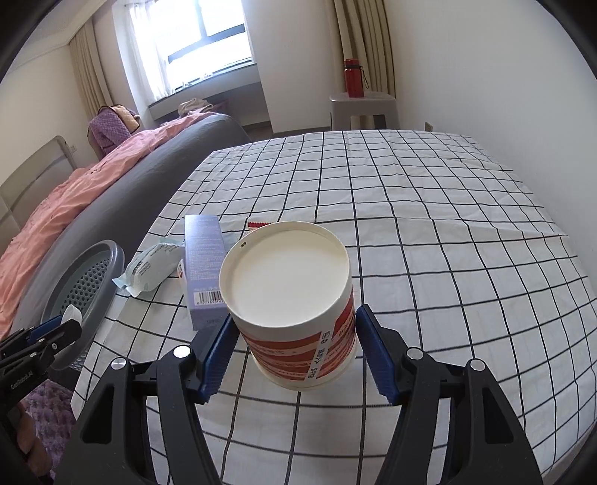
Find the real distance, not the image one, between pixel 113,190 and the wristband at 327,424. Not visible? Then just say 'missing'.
missing
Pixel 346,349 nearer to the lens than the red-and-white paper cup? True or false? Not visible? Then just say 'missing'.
false
